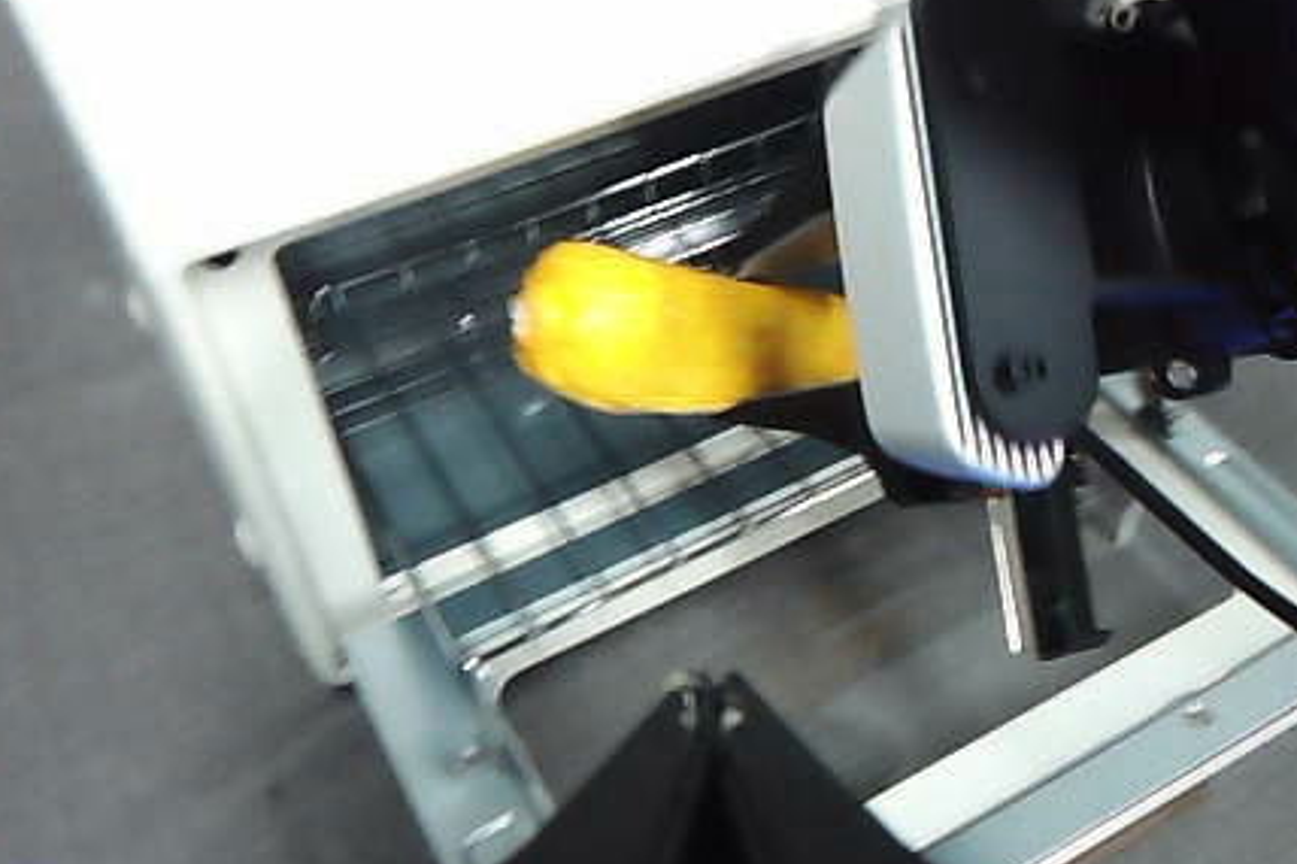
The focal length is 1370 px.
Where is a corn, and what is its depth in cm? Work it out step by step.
Location: (674, 334)
Opposite edges: (668, 413), (699, 268)
Apparent span = √((699 - 668)² + (413 - 268)²) = 148 px
Physical span ≈ 3.1 cm
Distance = focal length × physical span / apparent span = 1370 × 3.1 / 148 = 28.7 cm
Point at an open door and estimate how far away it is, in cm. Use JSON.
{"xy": [1204, 683], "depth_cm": 40.2}
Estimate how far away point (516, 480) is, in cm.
44.7
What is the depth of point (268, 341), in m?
0.313
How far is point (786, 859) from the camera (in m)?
0.092
